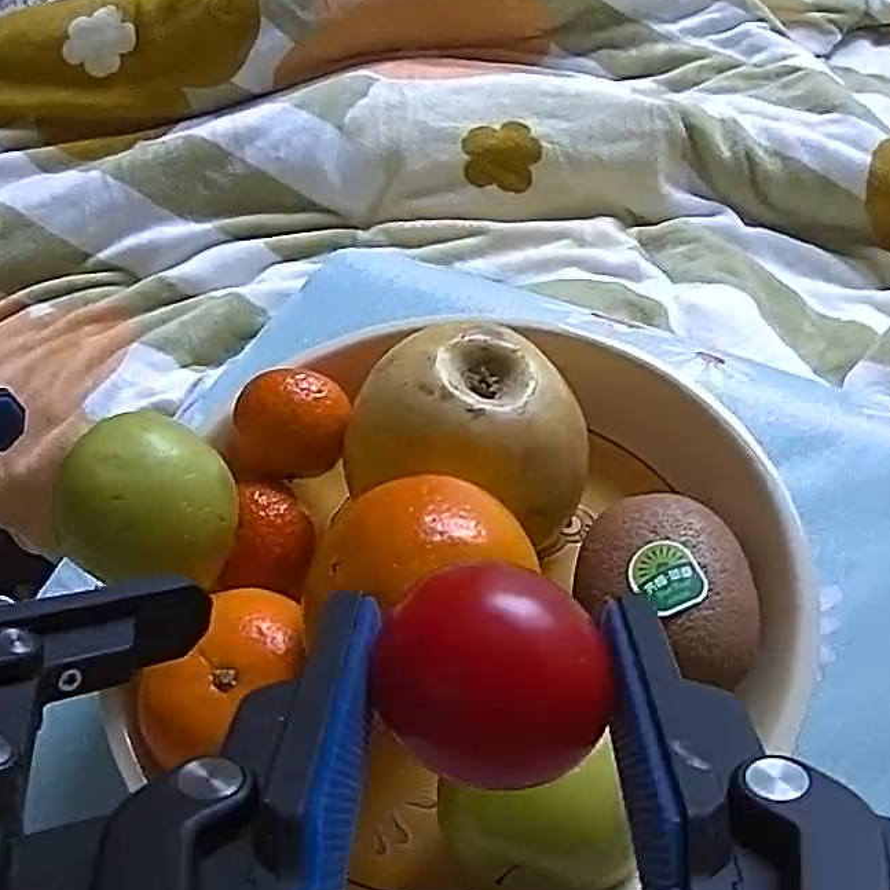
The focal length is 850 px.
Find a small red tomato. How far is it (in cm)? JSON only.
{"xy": [493, 674], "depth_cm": 10.2}
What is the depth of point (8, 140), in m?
0.710
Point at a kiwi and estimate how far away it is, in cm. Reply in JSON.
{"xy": [660, 538], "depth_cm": 21.5}
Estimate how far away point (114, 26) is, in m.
0.718
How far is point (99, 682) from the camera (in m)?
0.137
